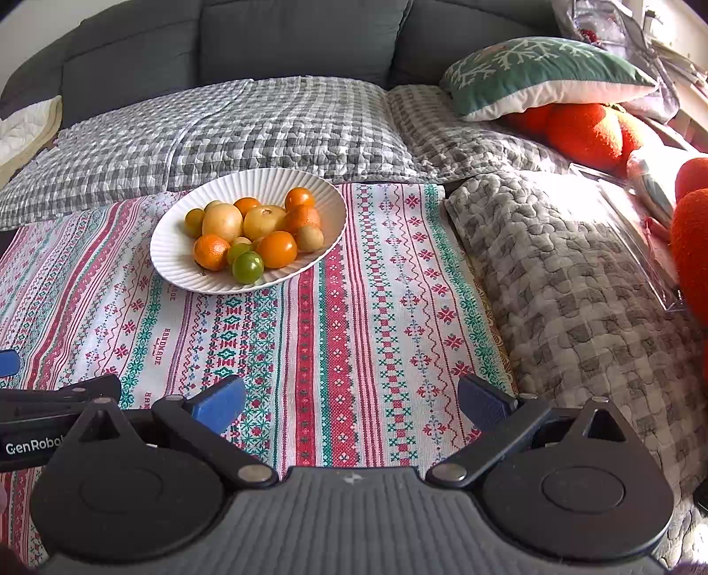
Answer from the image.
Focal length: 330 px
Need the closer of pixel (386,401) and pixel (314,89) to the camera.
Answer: pixel (386,401)
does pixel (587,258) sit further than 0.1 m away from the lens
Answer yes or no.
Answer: yes
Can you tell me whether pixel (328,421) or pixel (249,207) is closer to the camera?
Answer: pixel (328,421)
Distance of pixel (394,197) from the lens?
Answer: 0.380 m
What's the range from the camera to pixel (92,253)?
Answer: 0.340 m
